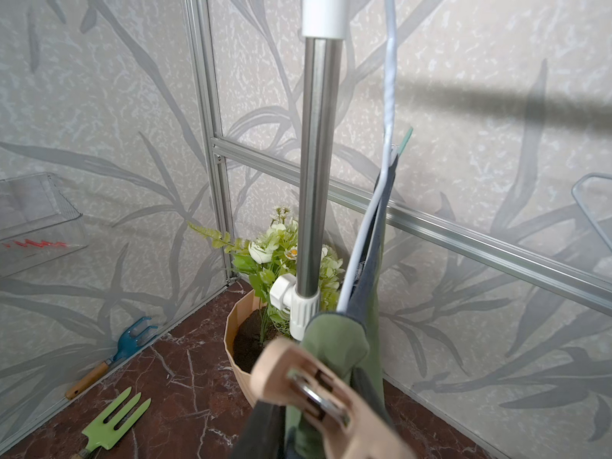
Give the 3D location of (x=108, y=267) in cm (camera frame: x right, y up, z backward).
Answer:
(-41.3, -7.5, -56.0)

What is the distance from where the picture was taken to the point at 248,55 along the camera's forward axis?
1.605ft

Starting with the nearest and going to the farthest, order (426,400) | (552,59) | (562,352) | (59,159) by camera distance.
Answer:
(552,59)
(562,352)
(59,159)
(426,400)

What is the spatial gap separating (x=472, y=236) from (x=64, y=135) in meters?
0.649

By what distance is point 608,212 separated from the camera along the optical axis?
0.280 metres

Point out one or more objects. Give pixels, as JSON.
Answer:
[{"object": "clothespin", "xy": [306, 393]}, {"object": "hanger", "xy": [389, 79]}]

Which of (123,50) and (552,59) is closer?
(552,59)

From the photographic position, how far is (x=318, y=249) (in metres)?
0.194

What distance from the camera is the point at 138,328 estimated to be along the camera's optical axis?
65.8 cm

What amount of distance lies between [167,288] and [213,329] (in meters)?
0.163

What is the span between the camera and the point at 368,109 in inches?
15.68

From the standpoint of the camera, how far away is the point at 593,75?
9.79 inches

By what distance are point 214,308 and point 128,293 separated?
0.201 meters

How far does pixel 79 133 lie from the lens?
0.447m

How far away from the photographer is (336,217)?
1.710ft

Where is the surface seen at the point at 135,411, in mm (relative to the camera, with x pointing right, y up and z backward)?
(-329, -330, -512)

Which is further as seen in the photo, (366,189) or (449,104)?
(366,189)

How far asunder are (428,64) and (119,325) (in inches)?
30.79
